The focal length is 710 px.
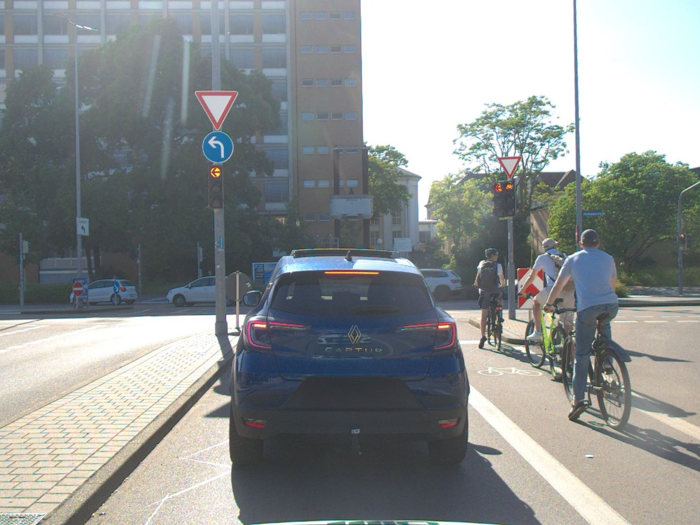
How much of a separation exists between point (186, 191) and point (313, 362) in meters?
48.3

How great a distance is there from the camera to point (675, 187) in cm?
4149

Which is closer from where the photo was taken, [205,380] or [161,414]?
[161,414]

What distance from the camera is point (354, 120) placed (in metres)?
79.8

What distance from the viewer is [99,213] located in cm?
4793

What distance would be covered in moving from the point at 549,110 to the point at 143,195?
4016 centimetres

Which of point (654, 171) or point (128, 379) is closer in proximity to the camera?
point (128, 379)

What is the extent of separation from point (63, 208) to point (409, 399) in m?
48.5

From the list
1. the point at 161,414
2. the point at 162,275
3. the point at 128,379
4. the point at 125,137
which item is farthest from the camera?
the point at 162,275

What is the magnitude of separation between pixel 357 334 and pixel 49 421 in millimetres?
3148

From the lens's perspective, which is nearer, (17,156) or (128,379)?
(128,379)

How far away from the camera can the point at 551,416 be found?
716 centimetres

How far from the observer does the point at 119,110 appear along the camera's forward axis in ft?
161

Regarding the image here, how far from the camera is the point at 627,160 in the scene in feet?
150

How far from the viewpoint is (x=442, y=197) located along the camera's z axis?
7948cm

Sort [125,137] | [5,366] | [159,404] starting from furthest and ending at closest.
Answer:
[125,137] → [5,366] → [159,404]

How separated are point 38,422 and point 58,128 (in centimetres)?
4747

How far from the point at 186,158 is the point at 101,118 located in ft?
25.1

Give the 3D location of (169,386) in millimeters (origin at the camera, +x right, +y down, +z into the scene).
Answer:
(-2050, 1341, 8028)

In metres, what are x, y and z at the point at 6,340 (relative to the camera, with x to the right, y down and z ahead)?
(-7.68, 1.65, 15.77)

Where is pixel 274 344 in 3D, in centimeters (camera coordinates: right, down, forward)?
(-53, 54, 493)

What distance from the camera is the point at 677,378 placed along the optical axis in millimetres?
9395

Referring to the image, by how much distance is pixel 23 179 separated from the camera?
51462 millimetres
